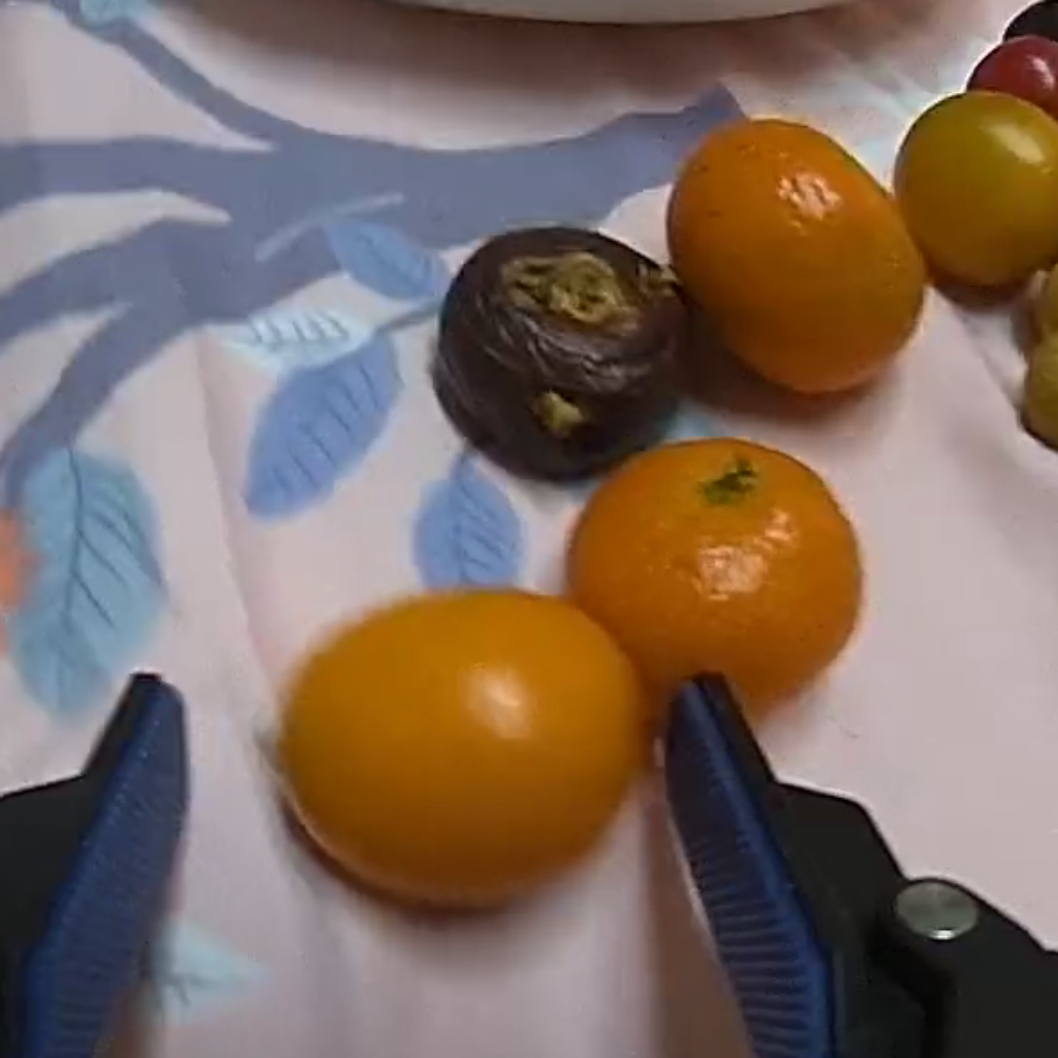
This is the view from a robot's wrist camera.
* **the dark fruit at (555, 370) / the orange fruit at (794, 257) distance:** 38 mm
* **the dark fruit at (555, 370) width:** 36 mm
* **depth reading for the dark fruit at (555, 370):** 156 mm
